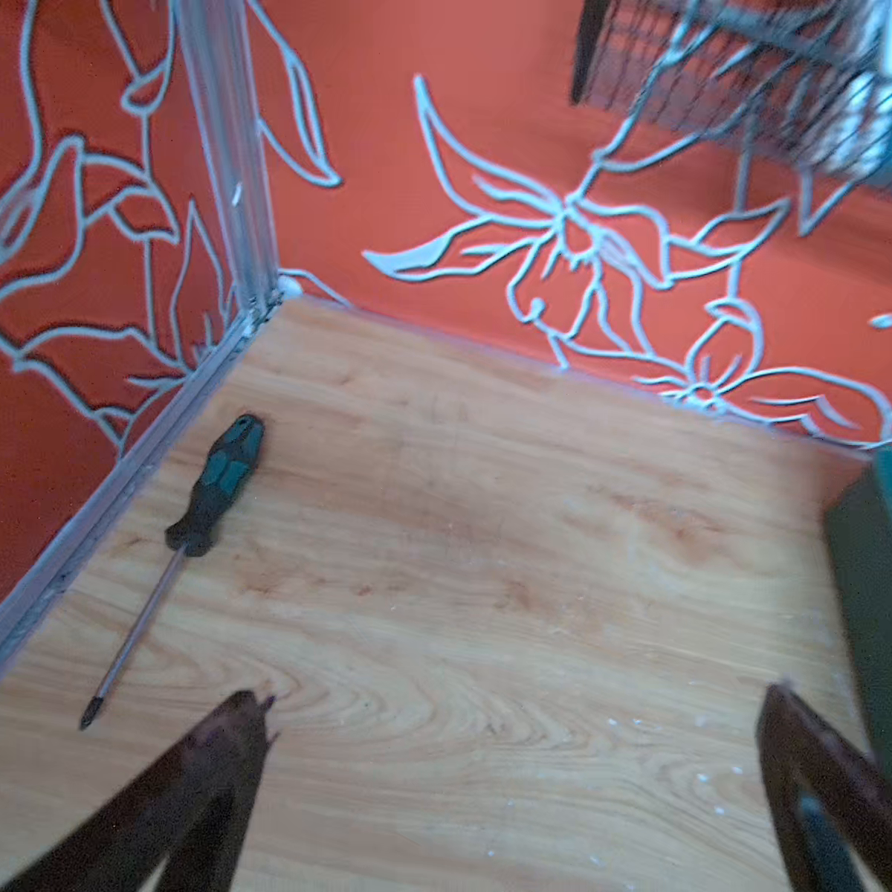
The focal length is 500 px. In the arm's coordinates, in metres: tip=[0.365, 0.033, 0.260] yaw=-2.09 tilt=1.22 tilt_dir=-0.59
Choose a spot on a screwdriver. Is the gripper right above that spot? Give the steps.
Screwdriver: at (196, 524)
Spot straight below the gripper: (410, 857)
Gap right in the image ≈ -0.163 m
Gap up in the image ≈ 0.161 m
Image right, in the arm's axes = (cos(yaw), sin(yaw)) = (cos(-2.09), sin(-2.09)) = (-0.496, -0.868)
Image up, in the arm's axes = (-sin(yaw), cos(yaw)) = (0.868, -0.496)
Move = gap right × image right + gap up × image up = -0.163 × (-0.496, -0.868) + 0.161 × (0.868, -0.496) = (0.221, 0.062) m
Goal = tip + move = (0.365, 0.033) + (0.221, 0.062) = (0.586, 0.095) m
Length of the move = √(0.221² + 0.062²) = 0.230 m
Lined up (within 0.02 m)? 0.230 ≥ 0.02, so no
